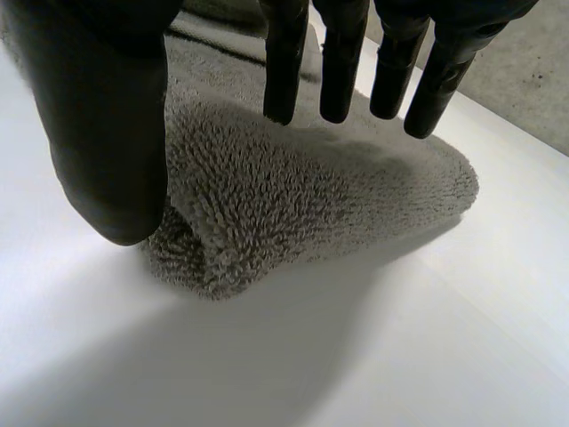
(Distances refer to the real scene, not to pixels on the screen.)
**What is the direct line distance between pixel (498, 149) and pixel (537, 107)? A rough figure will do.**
0.15 metres

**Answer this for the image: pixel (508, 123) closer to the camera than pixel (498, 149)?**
No

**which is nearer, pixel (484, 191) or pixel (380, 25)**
Pixel (484, 191)

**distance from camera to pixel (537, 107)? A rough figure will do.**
0.57 metres

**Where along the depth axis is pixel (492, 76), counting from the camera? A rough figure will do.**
0.59 metres

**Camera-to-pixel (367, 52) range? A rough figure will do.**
0.62 metres

